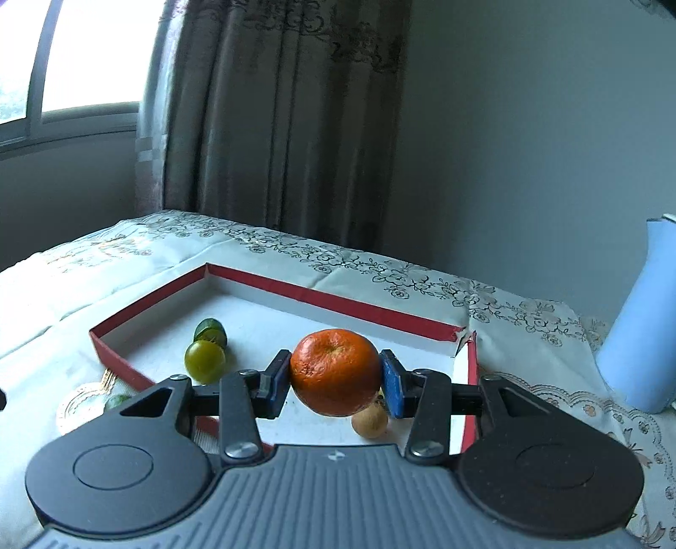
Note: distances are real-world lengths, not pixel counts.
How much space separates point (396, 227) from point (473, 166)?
1.330ft

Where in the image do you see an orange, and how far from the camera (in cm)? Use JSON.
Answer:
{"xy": [336, 372], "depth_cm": 11.1}

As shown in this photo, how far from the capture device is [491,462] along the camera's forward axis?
4.8 centimetres

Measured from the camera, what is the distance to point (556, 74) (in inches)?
26.86

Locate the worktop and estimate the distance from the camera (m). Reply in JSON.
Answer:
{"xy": [296, 262], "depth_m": 0.483}

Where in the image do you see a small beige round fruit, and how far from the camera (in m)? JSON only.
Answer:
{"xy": [370, 420], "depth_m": 0.207}

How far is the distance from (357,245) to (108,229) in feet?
3.152

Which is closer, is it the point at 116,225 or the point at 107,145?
the point at 116,225

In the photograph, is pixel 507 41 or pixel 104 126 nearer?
pixel 104 126

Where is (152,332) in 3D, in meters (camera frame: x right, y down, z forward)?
(-0.188, 0.053, 0.285)

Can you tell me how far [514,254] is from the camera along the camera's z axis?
3.103 ft

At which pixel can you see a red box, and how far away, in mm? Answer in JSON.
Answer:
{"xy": [338, 302], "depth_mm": 338}

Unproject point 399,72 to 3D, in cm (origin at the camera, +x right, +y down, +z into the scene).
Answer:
(25.5, -82.7, 103.5)

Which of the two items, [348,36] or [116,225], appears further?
[348,36]

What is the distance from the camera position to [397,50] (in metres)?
0.996

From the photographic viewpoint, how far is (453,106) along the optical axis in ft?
3.126

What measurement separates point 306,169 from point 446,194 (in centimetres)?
50.9

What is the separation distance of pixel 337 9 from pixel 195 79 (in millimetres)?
559

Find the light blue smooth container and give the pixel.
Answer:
(642,338)

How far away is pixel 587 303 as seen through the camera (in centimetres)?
79.8

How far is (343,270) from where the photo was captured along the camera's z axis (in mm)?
476

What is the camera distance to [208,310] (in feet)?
1.113
